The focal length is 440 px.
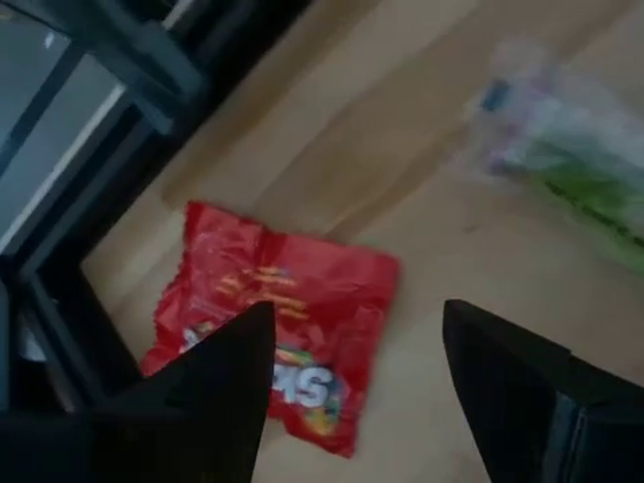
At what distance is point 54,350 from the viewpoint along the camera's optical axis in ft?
0.548

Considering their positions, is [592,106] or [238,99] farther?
[238,99]

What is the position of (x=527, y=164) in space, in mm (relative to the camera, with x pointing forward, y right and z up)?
(117, 55, 21)

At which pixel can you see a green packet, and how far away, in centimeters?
(613, 189), 10.8 centimeters

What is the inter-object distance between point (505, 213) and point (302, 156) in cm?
6.4

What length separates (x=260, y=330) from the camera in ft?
0.288

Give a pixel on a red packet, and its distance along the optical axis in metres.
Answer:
(286,302), 0.140 metres

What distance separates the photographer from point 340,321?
136 mm

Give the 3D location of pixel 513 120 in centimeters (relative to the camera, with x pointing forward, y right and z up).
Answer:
(11.8, 5.2, 3.3)

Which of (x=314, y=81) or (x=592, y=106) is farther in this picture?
(x=314, y=81)

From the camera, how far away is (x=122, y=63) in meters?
0.126

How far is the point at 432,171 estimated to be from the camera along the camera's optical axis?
127mm

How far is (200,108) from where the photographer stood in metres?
0.133

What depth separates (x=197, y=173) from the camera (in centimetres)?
16.0

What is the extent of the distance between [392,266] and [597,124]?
65 millimetres

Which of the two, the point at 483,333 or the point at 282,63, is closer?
the point at 483,333

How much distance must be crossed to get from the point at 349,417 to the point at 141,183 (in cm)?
11.3

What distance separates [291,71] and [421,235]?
0.068 metres

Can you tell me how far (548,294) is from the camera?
0.118 m
